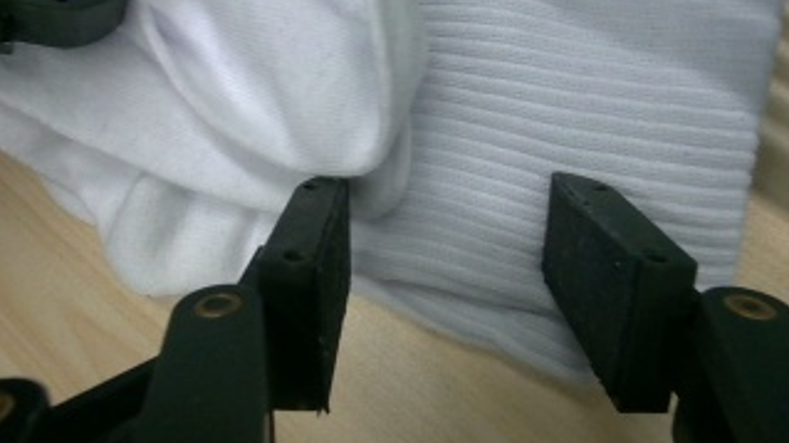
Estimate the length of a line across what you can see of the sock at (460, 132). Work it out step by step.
Actual size: about 16.5 cm
Endpoints: (25, 47), (748, 189)
Size in the image = sqrt((748 - 25)^2 + (189 - 47)^2) = 737 px
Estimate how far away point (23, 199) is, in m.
0.149
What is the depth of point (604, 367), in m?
0.074
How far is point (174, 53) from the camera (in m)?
0.107
